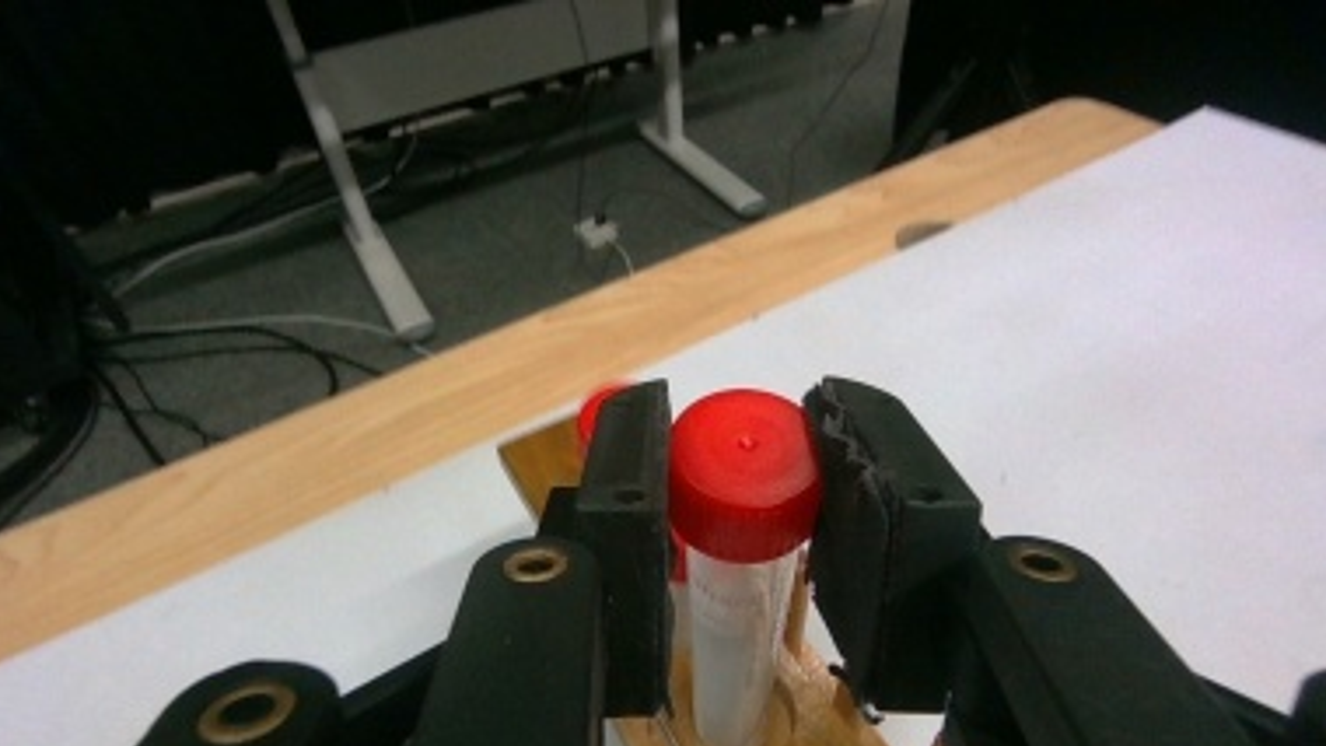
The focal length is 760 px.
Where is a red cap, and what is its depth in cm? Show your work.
Position in the image: (746, 478)
Endpoints: (743, 390), (743, 562)
Apparent span = 562 − 390 = 172 px
Physical span ≈ 2.2 cm
Distance from the camera = focal length × physical span / apparent span = 760 × 2.2 / 172 = 9.7 cm
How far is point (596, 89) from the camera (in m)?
2.139
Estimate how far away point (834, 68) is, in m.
2.153
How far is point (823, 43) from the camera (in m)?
2.287
